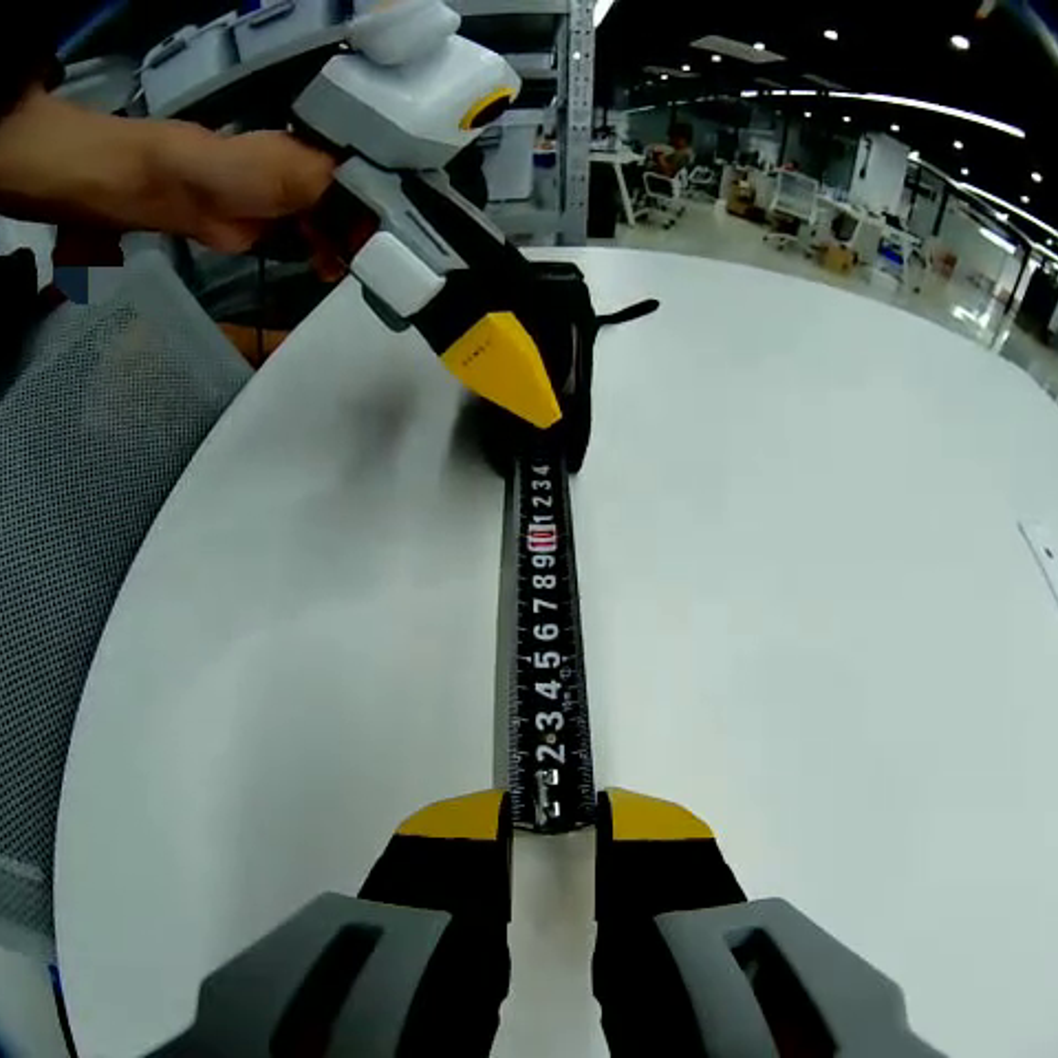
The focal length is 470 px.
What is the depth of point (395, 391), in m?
0.263
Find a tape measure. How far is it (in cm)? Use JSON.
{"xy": [547, 715], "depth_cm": 12.4}
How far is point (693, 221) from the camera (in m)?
3.343
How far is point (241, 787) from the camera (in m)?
0.124
